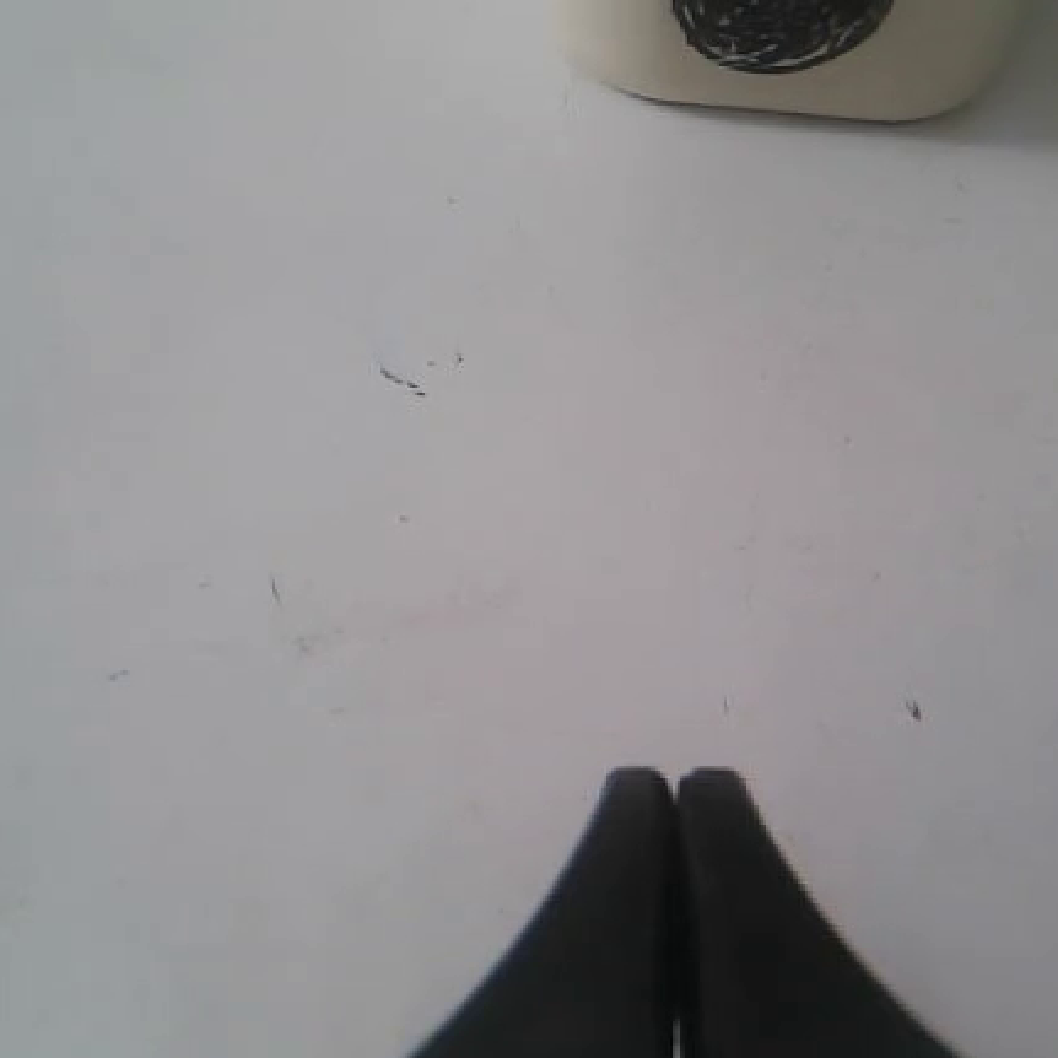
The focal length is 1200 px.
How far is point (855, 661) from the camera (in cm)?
26.0
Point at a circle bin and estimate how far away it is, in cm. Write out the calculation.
Location: (784, 55)
Edges: (573, 60), (1000, 60)
Size in pixels = 1000 - 573 = 427 px
True size ≈ 14.2 cm
Distance = focal length * true size / size in pixels = 1200 * 14.2 / 427 = 39.9 cm
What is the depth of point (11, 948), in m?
0.202
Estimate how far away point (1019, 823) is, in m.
0.238
